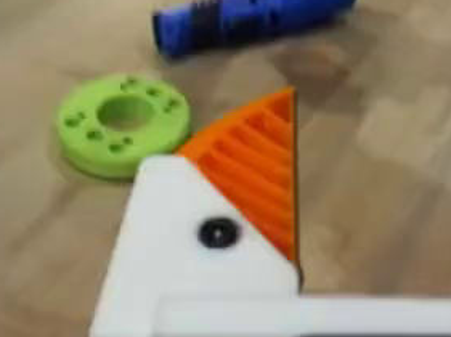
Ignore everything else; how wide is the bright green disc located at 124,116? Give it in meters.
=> About 0.084 m across.
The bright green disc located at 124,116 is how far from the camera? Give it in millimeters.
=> It's roughly 415 mm from the lens.
